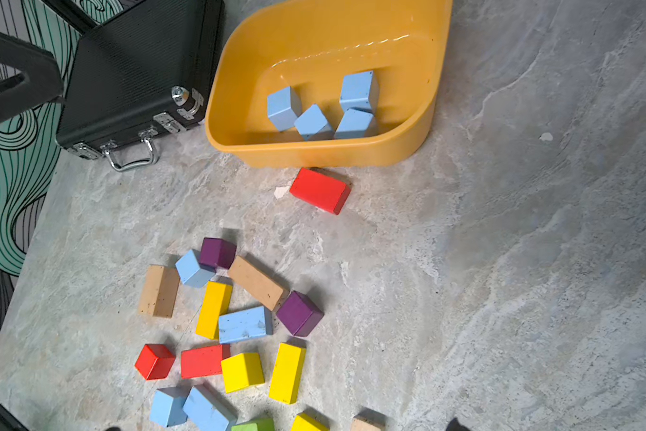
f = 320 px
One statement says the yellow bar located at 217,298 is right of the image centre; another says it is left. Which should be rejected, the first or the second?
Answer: the first
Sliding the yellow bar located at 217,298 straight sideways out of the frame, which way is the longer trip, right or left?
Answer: right
